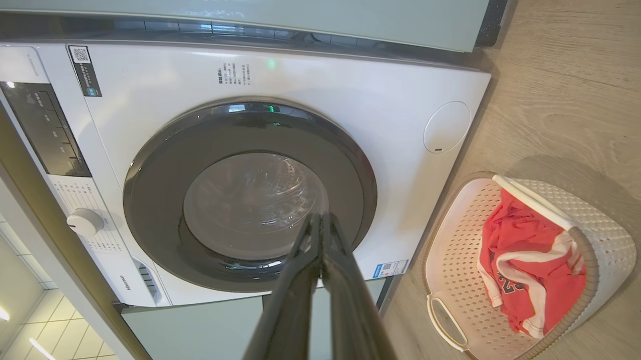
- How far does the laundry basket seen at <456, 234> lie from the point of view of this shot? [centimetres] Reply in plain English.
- The camera is 48.8 cm from the laundry basket seen at <456, 234>.
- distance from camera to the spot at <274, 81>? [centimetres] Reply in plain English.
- Looks like 40.4 cm.
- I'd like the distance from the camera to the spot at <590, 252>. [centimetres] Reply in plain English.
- The camera is 24.4 cm from the spot at <590, 252>.
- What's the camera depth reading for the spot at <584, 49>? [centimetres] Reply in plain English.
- The depth is 35.2 cm.
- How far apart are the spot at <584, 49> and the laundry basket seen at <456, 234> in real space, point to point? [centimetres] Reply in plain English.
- 36.5 cm or so.
